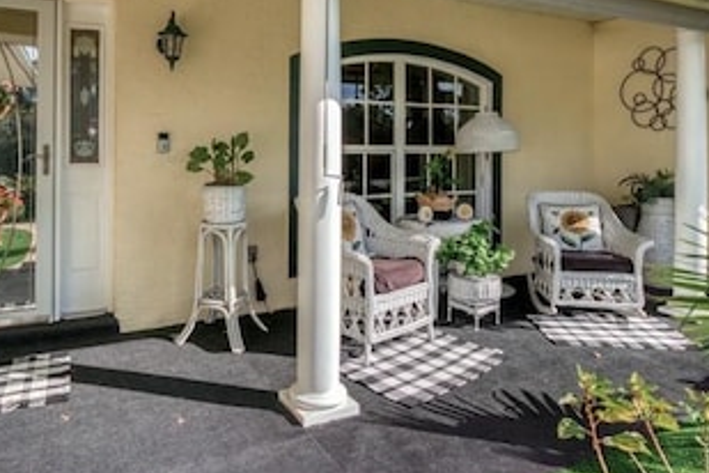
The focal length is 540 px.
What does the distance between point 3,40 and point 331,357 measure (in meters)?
2.98

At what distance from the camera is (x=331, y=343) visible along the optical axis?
291 centimetres

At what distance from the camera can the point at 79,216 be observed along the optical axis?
3815 millimetres

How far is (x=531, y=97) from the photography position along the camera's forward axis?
220 inches

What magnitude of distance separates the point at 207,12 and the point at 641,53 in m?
4.40

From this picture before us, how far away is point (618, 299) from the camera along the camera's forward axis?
4.75m

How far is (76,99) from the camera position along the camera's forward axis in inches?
144

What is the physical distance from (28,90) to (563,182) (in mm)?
5157

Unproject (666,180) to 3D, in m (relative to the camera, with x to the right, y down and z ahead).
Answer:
(2.94, -0.60, 5.32)

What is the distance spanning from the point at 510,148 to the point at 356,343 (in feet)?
6.79

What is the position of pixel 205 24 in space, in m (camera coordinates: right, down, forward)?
(-1.15, -1.63, 3.81)

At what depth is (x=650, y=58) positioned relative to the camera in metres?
5.44

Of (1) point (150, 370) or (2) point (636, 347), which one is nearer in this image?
(1) point (150, 370)

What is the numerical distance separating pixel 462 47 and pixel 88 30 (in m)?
3.36

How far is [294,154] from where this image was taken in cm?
435

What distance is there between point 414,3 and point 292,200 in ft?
7.09

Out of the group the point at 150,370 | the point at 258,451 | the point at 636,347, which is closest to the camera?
the point at 258,451

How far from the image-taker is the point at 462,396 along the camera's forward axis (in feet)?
10.8

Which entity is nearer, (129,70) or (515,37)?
(129,70)

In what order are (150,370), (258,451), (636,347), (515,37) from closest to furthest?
(258,451)
(150,370)
(636,347)
(515,37)

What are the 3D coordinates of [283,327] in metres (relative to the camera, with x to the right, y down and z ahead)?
(-0.56, 0.63, 4.21)

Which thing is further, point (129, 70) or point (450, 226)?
point (450, 226)

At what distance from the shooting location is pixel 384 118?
492cm
